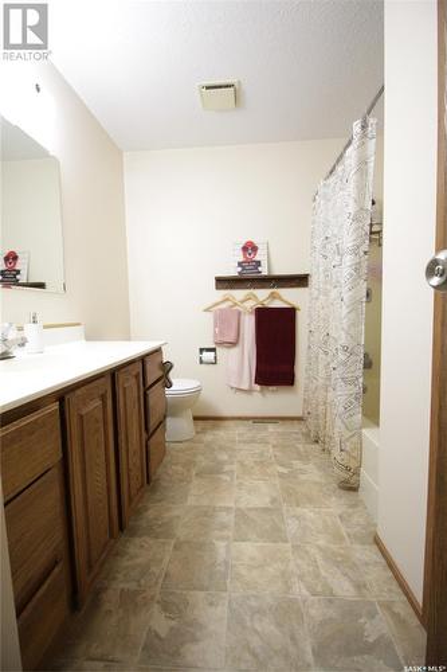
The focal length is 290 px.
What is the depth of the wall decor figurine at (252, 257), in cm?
241.0
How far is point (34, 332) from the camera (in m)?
1.28
